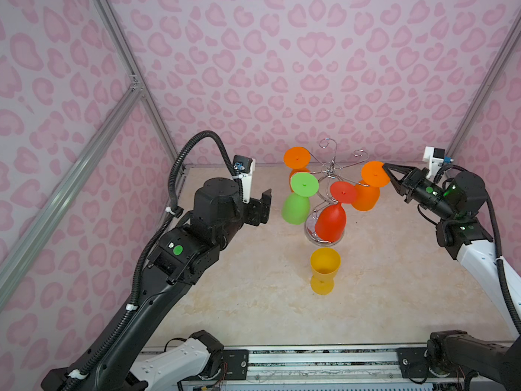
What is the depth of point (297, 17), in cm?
83.0
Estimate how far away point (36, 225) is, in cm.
57.6
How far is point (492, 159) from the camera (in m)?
0.990
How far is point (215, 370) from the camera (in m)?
0.676
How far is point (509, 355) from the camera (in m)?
0.433
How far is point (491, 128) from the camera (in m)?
0.989
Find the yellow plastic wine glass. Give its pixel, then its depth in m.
(325, 265), 0.850 m
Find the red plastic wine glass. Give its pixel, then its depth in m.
(330, 224), 0.771 m
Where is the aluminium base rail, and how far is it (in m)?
(238, 370), 0.738 m
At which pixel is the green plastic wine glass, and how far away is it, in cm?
(295, 205), 79.4 cm
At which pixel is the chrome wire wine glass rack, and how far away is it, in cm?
(331, 173), 77.4 cm
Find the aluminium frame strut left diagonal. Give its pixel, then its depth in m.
(20, 259), 0.526 m
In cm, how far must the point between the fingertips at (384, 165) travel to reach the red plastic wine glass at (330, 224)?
21.6
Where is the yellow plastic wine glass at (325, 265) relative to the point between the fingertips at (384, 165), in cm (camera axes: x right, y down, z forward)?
-14.1, 29.5, 13.2
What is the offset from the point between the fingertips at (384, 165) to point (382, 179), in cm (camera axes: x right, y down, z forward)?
-0.9, 3.7, -1.5
